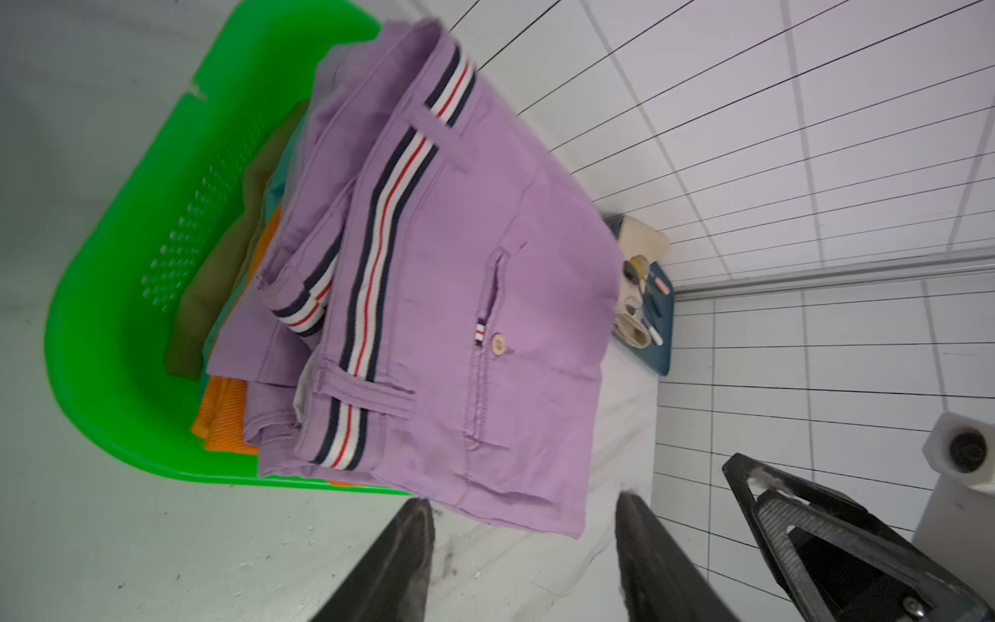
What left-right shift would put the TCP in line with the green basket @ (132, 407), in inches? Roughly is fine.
For the green basket @ (132, 407): 6 in left.
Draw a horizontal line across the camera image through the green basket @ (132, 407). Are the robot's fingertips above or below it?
In the camera image, the robot's fingertips are below the green basket @ (132, 407).
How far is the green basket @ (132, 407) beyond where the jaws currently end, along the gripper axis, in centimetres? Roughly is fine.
6 cm from the fingertips.
